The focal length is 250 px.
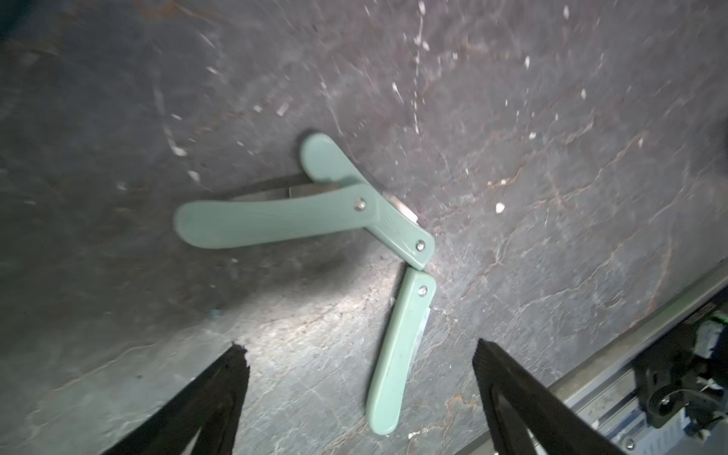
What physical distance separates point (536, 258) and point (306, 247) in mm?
173

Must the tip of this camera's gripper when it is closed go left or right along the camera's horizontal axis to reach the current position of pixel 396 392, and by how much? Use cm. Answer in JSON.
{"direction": "right", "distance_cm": 2.0}

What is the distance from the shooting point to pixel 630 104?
0.213 m

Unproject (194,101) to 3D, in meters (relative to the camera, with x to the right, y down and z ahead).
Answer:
(-0.082, -0.052, 0.123)

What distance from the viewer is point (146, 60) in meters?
0.116

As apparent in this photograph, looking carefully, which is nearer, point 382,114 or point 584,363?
point 382,114

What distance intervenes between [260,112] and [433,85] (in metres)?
0.104

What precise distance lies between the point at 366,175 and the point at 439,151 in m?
0.051

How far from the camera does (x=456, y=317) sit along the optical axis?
178 mm

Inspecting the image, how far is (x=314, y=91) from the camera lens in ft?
0.454

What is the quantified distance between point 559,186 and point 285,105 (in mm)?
205

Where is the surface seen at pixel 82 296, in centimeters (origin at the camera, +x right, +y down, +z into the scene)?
(-12.9, 3.4, 11.7)

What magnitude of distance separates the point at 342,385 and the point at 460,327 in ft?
0.289

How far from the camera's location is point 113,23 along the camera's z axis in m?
0.112

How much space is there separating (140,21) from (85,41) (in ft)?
0.075

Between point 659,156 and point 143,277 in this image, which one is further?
point 659,156

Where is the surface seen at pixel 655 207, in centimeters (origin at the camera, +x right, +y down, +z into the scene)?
(26.9, -0.8, 23.4)

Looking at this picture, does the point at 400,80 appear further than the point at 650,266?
No

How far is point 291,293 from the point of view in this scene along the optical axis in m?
0.144

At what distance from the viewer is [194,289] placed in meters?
0.130

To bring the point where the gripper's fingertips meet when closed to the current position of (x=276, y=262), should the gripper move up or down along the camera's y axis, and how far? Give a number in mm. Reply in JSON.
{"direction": "up", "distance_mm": 28}

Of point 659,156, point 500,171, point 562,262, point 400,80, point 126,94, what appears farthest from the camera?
point 659,156

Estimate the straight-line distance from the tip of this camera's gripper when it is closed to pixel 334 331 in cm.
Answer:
6.2

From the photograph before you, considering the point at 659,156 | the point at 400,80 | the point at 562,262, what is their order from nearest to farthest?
the point at 400,80, the point at 562,262, the point at 659,156

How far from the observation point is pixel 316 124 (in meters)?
0.140

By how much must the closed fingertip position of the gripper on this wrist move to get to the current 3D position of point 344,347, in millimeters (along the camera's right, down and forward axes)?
(-12, 23, 60)

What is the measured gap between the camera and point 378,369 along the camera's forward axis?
0.157 m
